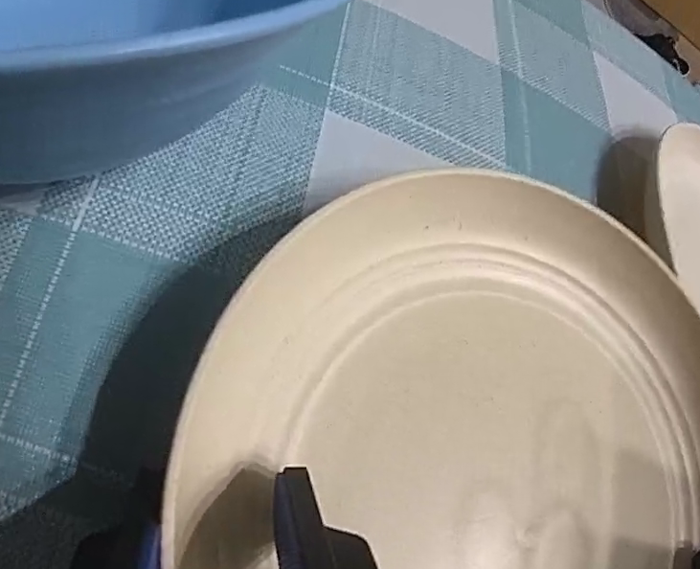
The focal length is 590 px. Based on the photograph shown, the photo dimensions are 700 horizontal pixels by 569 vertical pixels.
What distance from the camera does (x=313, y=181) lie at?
17.8cm

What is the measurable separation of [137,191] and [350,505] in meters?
0.10

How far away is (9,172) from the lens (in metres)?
0.10

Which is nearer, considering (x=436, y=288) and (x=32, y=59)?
(x=32, y=59)

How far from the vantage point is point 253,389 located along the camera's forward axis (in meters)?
0.13

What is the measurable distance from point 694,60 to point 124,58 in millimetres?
2125

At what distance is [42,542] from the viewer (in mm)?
109

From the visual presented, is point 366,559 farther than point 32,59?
Yes

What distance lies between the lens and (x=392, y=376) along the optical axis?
0.15 metres

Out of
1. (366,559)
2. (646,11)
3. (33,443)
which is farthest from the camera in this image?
(646,11)

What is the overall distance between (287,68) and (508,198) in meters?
0.09

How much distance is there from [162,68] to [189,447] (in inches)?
2.77

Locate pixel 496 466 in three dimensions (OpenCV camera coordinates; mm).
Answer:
(43, 50, 157)

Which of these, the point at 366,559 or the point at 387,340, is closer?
the point at 366,559

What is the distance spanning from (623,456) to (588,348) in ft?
0.12

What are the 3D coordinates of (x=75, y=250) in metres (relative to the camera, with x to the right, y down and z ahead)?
(-0.069, -0.010, 0.138)

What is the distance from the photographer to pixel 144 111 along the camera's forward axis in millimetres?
92

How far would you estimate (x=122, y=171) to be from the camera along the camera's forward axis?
0.15 m

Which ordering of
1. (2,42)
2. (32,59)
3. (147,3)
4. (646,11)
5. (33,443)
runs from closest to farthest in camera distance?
1. (32,59)
2. (33,443)
3. (2,42)
4. (147,3)
5. (646,11)

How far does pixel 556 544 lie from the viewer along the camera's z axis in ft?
0.51

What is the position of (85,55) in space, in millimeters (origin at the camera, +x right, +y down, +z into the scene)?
(-32, -30, 65)

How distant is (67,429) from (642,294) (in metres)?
0.18

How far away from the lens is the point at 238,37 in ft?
0.25
